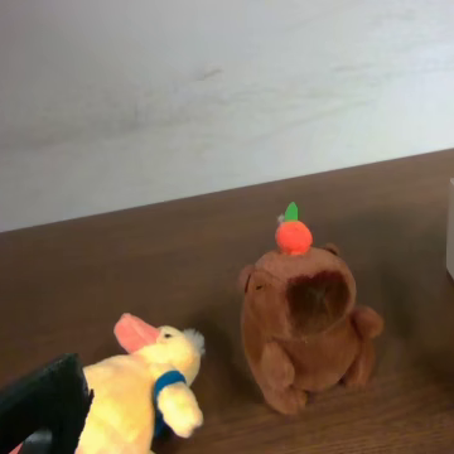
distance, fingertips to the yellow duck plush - 7.9 in
